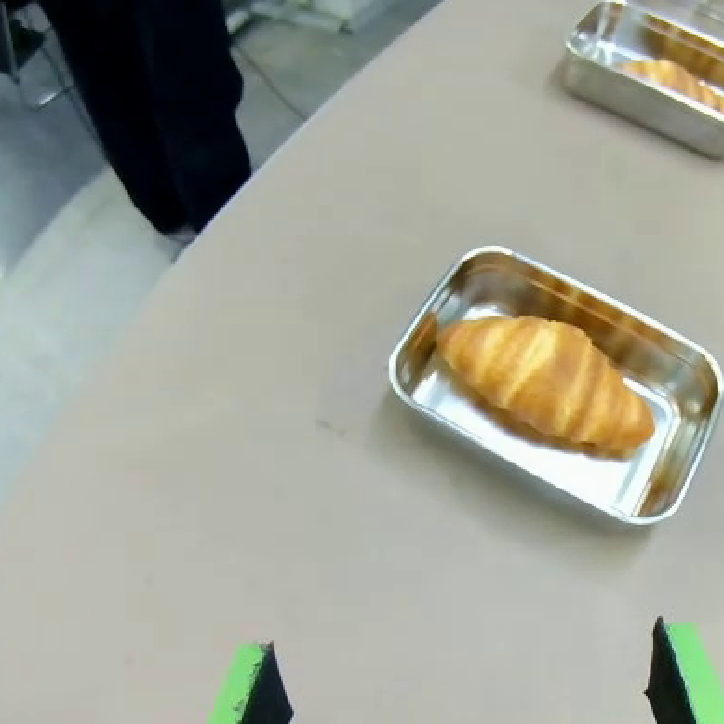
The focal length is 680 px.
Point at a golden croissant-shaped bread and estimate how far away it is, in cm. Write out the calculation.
Pixel: (536, 369)
Opposite edges: (455, 324), (650, 432)
Apparent size = sqrt((650 - 455)^2 + (432 - 324)^2) = 223 px
Physical size ≈ 14.1 cm
Distance = focal length * physical size / apparent size = 680 * 14.1 / 223 = 43.0 cm
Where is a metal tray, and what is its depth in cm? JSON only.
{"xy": [641, 490], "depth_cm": 41.9}
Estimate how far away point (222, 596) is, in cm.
38.0
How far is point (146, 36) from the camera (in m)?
0.845
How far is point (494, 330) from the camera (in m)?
0.418
